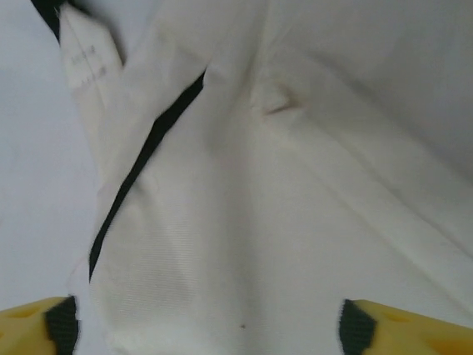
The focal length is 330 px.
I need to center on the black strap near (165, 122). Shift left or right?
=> left
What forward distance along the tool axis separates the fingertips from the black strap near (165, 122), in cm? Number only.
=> 10.7
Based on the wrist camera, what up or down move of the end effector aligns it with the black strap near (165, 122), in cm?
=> 2.9 up
